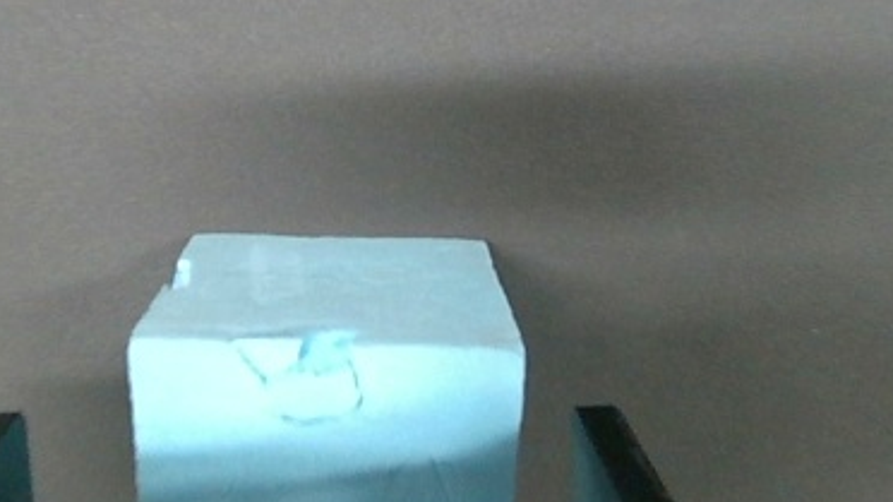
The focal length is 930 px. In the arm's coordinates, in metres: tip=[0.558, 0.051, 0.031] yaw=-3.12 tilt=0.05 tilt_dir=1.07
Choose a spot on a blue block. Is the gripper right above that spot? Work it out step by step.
Blue block: at (325, 385)
Where the gripper would land: (304, 470)
Offset right in the picture ≈ 0.007 m
Offset up in the picture ≈ 0.026 m
Picture right, in the arm's axes = (cos(yaw), sin(yaw)) = (cos(-3.12), sin(-3.12)) = (-1.000, -0.022)
Picture up, in the arm's axes = (-sin(yaw), cos(yaw)) = (0.022, -1.000)
Move = offset right × picture right + offset up × picture up = 0.007 × (-1.000, -0.022) + 0.026 × (0.022, -1.000) = (-0.006, -0.026) m
Target = tip + move = (0.558, 0.051) + (-0.006, -0.026) = (0.552, 0.025) m
Distance to move = √((-0.006)² + (-0.026)²) = 0.027 m
Lined up (within 0.02 m)? 0.027 ≥ 0.02, so no
